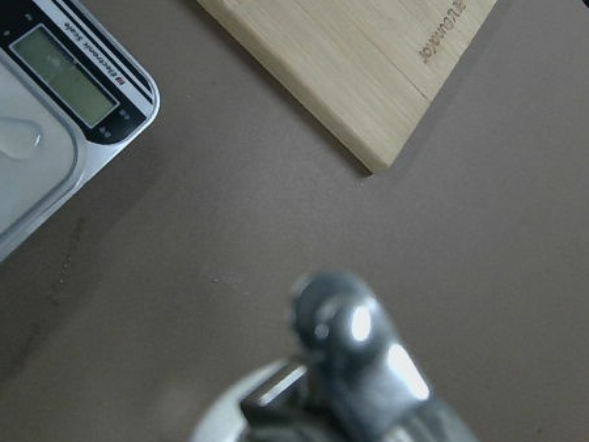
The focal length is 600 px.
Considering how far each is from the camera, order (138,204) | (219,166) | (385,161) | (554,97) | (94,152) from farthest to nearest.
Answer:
(554,97)
(385,161)
(219,166)
(138,204)
(94,152)

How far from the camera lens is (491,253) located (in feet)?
1.431

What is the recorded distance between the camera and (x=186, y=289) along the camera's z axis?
32.3 centimetres

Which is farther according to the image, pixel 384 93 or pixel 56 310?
pixel 384 93

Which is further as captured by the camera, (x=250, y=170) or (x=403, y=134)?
(x=403, y=134)

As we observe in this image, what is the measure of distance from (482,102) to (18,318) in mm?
350

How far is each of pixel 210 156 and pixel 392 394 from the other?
0.623ft

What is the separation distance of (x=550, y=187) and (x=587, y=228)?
0.047 metres

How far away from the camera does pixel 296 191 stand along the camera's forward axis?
0.366 m

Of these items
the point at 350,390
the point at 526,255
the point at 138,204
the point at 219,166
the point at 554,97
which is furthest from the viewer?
the point at 554,97

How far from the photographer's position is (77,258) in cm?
29.8

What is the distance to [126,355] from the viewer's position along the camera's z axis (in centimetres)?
30.2

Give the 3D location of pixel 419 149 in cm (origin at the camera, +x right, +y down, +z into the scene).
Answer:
(8.6, -4.9, 42.0)

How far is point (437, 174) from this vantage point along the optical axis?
424 millimetres

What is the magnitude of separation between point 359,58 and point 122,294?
8.21 inches

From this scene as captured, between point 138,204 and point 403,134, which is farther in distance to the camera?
point 403,134

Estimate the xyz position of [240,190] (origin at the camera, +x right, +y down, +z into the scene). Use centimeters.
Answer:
(-3.1, -1.8, 34.8)

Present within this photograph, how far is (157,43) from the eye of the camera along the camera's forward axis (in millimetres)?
337

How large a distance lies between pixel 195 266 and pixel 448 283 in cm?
17.8

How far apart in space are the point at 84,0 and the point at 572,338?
15.94 inches

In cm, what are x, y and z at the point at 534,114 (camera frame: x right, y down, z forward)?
(18.9, -8.4, 48.4)

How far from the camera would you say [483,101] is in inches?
18.07

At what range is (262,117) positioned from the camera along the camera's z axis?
363mm
